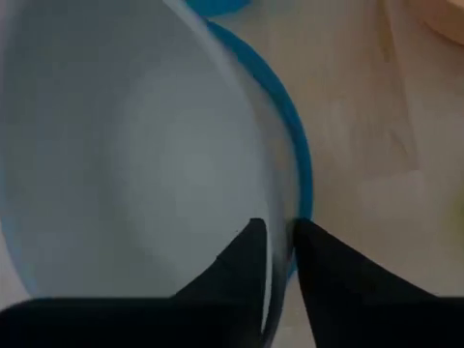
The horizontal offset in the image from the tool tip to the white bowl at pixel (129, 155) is 7.8 cm left.
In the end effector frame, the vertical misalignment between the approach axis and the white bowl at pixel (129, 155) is 0.9 cm up.
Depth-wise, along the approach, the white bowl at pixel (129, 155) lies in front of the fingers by 6.4 cm.
